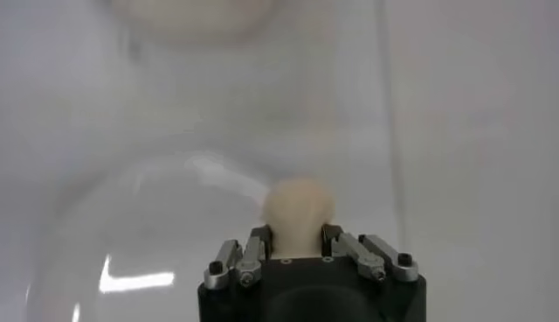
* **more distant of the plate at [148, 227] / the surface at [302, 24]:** the surface at [302, 24]
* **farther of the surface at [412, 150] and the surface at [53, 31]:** the surface at [412, 150]
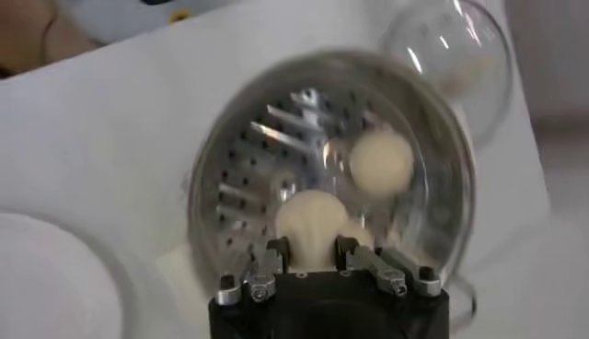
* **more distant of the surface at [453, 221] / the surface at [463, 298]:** the surface at [463, 298]
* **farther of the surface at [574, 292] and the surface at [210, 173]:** the surface at [574, 292]
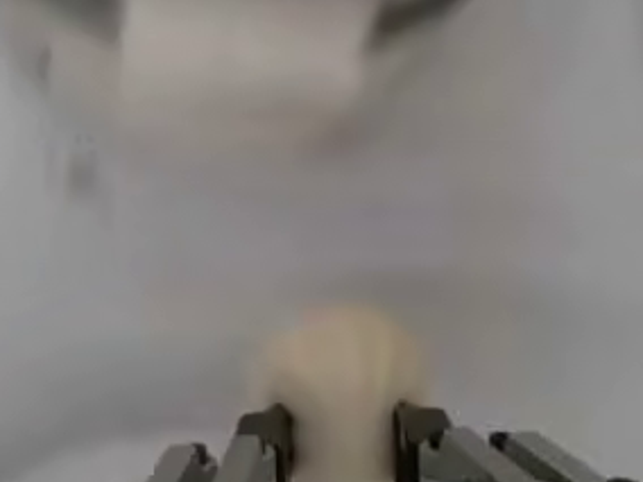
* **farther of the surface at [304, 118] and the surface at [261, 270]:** the surface at [261, 270]
